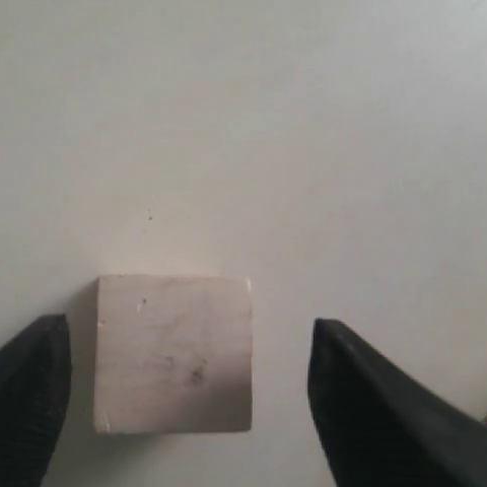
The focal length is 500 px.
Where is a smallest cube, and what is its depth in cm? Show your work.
Location: (174, 349)
Edges: (173, 276), (173, 432)
Size in the image = 432 − 276 = 156 px
Real size ≈ 3.7 cm
Depth = focal length × real size / size in the image = 500 × 3.7 / 156 = 11.9 cm
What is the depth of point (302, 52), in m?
0.186
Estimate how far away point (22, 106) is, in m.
0.169
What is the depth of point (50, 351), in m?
0.102
